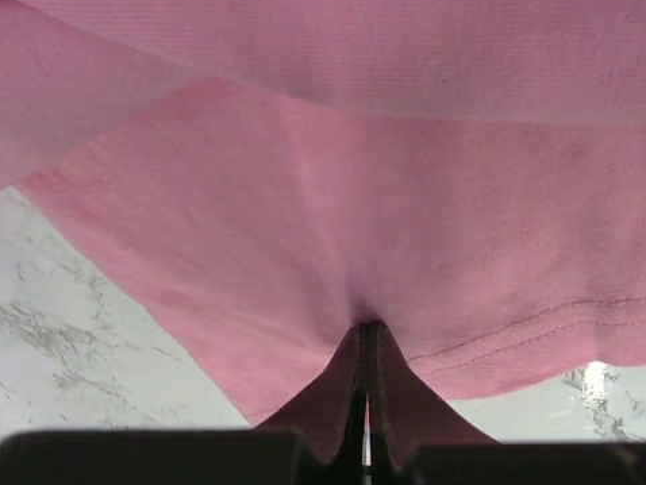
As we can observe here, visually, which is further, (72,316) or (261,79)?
(72,316)

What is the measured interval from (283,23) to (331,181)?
3.8 centimetres

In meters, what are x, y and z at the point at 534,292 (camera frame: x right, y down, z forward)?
(0.053, 0.013, 0.129)

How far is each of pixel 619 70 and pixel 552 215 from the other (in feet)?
0.120

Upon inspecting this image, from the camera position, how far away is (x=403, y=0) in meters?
0.089

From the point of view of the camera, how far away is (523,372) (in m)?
0.143

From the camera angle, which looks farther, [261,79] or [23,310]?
[23,310]

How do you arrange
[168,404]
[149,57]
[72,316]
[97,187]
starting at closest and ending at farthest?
[149,57], [97,187], [72,316], [168,404]

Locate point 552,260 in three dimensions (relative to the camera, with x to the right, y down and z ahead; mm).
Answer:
(55, 4, 122)

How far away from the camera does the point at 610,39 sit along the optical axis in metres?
0.084

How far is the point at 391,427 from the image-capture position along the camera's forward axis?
0.077m

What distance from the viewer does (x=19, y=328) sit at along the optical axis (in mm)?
181

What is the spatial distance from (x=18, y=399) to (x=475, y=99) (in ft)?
0.665

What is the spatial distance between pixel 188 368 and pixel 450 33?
0.436 ft

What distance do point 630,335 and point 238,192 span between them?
104 millimetres

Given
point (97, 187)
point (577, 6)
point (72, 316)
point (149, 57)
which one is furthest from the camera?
point (72, 316)

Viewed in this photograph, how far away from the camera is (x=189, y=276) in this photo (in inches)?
5.80

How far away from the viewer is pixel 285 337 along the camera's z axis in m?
0.156

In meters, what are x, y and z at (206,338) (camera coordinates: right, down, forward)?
(-0.035, 0.029, 0.164)

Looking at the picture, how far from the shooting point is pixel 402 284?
5.31 inches

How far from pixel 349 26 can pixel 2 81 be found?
0.227 ft

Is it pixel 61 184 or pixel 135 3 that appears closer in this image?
pixel 135 3

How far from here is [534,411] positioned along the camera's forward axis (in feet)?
0.512
